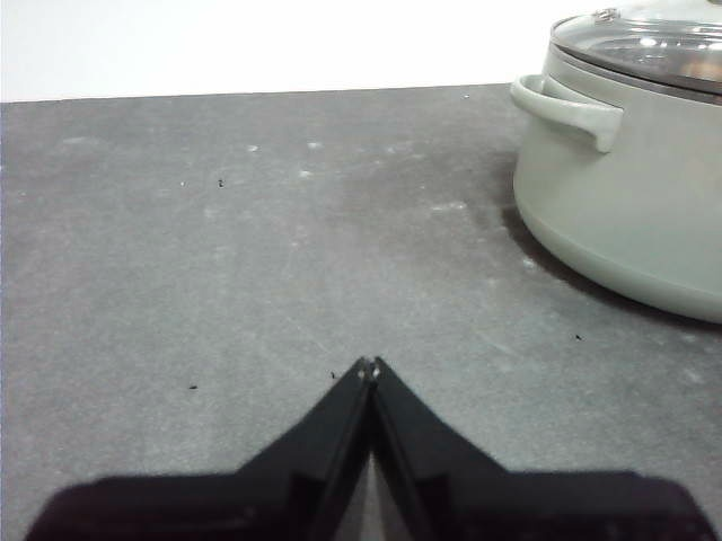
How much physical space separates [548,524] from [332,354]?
24.2 cm

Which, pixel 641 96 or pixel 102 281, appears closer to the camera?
pixel 641 96

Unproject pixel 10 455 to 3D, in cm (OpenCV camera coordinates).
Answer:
(-16.3, 8.4, 23.3)

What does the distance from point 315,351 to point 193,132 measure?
0.38m

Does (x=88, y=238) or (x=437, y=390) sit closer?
(x=437, y=390)

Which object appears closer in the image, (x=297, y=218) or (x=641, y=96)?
(x=641, y=96)

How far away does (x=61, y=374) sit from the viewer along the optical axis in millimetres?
273

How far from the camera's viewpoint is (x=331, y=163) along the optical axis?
0.51m

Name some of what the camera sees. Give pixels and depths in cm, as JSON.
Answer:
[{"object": "pot", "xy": [632, 192], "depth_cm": 28.2}]

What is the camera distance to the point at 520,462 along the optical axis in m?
0.23

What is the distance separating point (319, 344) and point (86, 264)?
0.18 m

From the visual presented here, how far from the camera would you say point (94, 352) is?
28.7 cm

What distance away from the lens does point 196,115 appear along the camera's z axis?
2.018ft

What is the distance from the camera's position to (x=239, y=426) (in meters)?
0.25

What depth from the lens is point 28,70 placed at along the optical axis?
0.64 meters

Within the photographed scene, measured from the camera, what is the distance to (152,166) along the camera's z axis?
49.1 cm

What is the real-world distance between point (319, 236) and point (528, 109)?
0.580 feet

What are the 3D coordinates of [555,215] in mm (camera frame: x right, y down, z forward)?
(120, -36, 331)
